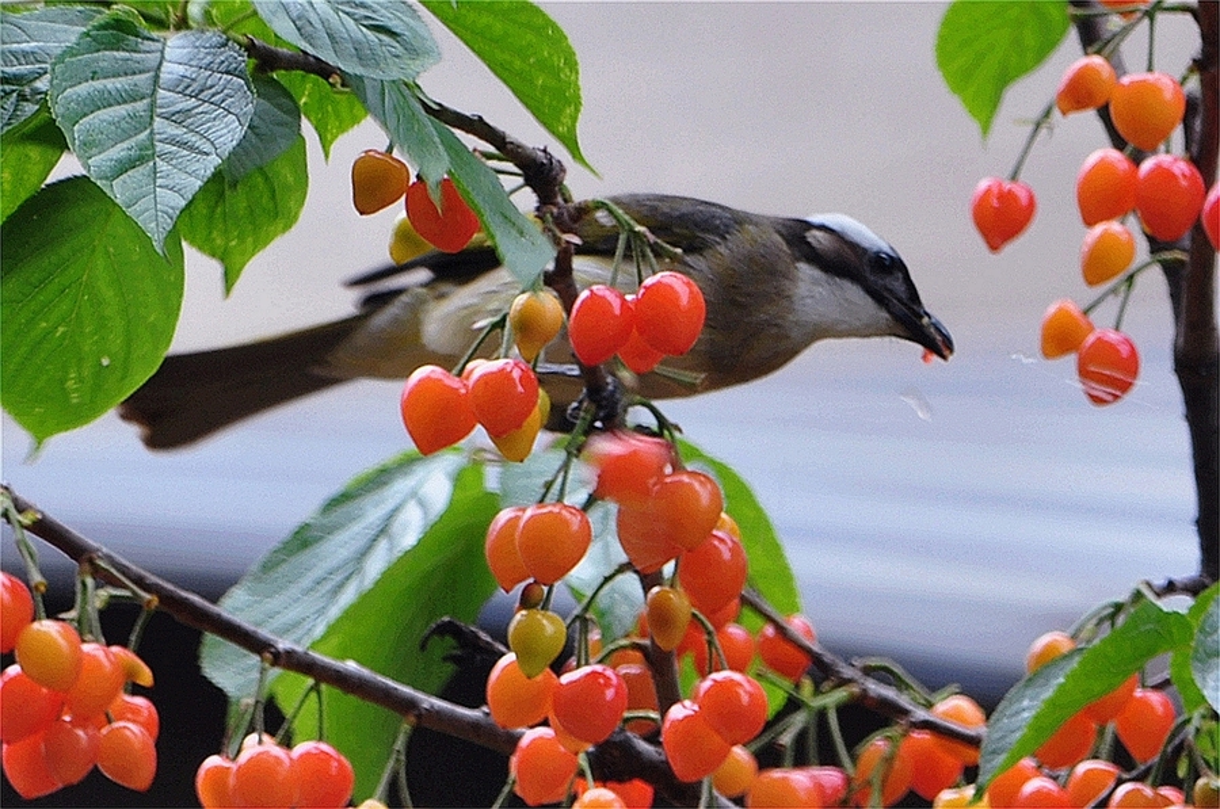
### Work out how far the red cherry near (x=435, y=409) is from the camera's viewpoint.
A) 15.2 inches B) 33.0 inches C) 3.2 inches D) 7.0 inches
A

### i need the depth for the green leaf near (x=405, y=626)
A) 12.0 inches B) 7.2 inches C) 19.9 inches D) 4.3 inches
C

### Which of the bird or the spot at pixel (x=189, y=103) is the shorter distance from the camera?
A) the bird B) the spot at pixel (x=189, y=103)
B

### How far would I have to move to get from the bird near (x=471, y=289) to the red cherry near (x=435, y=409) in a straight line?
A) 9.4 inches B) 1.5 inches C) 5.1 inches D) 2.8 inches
C

